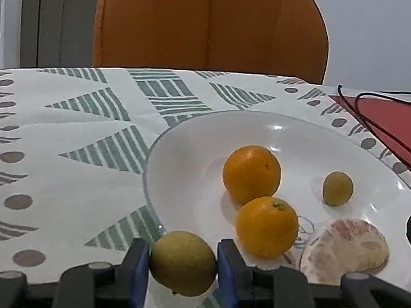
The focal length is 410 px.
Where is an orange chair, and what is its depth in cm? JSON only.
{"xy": [209, 4], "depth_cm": 71.6}
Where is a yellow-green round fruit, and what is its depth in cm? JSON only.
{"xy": [181, 261], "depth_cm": 13.3}
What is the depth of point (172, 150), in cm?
28.0
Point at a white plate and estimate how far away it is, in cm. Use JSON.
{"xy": [189, 148], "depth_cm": 29.3}
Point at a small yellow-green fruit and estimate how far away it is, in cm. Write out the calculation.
Location: (337, 188)
Edges: (338, 171), (338, 206)
Apparent span = 206 − 171 = 35 px
True span ≈ 2.7 cm
Distance = focal length × true span / apparent span = 410 × 2.7 / 35 = 31.6 cm
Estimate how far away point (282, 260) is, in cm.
24.5
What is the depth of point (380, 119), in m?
0.504
